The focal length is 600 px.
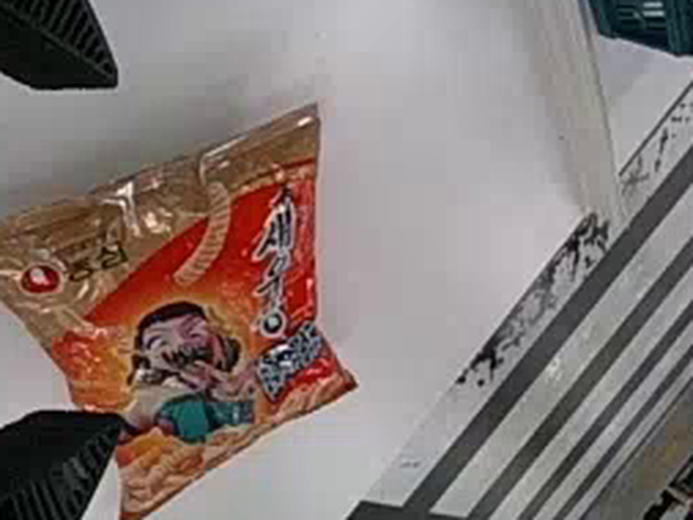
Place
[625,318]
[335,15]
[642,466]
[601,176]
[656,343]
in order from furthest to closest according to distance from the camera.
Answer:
[642,466]
[656,343]
[625,318]
[601,176]
[335,15]

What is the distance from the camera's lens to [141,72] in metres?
0.27

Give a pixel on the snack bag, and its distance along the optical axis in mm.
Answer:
[206,318], 287 mm

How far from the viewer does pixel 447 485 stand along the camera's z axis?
2994mm

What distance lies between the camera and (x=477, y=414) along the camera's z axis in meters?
2.77

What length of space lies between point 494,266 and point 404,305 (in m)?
0.12

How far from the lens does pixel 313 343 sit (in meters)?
0.37

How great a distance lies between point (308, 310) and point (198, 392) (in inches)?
3.24

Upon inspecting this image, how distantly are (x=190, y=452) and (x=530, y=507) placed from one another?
445.9cm

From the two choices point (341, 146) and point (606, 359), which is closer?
point (341, 146)

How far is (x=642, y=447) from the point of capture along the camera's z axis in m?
5.81

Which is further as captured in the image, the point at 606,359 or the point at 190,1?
the point at 606,359

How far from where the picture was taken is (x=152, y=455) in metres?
0.33

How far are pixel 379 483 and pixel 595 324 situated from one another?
148.2 cm

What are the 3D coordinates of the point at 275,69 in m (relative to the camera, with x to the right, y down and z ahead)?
(-0.038, -0.101, 0.311)

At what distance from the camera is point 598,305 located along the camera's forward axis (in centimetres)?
303.5

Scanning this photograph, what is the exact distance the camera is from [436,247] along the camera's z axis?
1.600ft

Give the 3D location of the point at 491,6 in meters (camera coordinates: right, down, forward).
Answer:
(0.095, -0.167, 0.389)
